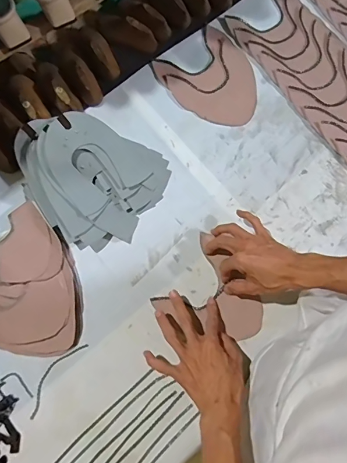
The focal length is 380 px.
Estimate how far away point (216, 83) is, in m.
0.738
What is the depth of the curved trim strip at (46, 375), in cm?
60.1
